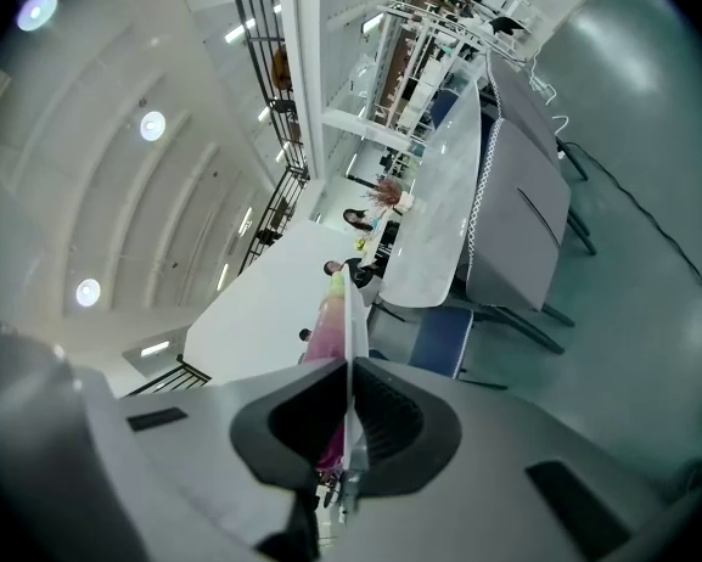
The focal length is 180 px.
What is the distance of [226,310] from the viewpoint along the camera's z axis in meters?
3.487

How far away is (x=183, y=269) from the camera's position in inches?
203.81

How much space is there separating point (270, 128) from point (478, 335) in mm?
8821

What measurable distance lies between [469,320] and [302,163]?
20.585ft

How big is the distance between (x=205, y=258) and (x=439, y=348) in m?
8.151

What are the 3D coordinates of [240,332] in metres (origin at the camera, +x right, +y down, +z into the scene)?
(-2.299, 1.092, 3.479)

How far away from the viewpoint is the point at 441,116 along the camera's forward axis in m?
0.888

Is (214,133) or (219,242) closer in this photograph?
(214,133)

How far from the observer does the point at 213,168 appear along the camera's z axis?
4672mm

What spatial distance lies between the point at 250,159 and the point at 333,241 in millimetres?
4923

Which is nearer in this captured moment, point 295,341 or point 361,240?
point 361,240

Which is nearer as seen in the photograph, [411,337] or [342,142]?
[411,337]

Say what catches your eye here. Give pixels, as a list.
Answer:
- eggplant (329,330)
- plate (352,318)

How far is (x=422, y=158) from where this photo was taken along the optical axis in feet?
3.669

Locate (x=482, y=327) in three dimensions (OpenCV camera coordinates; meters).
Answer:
(0.906, 0.334, 1.104)

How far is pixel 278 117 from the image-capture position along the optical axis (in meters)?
3.471

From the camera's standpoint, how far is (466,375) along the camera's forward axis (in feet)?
3.475

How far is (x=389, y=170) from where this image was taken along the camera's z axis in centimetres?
678.9
